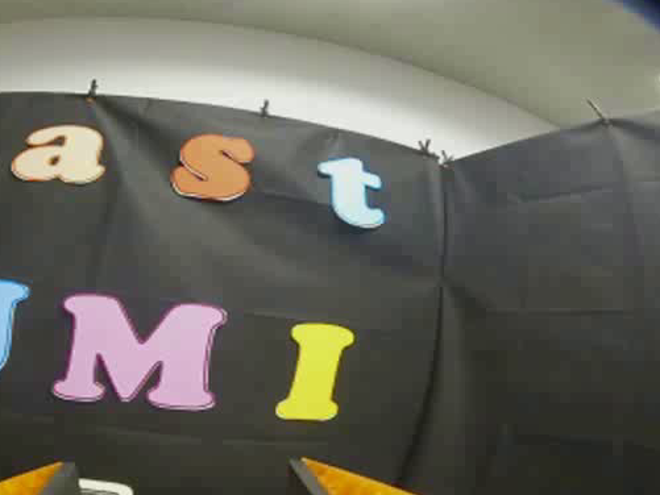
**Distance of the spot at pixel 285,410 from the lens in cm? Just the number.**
80.8

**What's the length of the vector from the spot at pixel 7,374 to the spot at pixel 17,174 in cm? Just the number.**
54.3

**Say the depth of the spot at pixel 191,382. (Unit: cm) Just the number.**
73.8

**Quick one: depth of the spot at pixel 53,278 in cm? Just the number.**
68.5

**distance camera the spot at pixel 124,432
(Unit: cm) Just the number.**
64.6

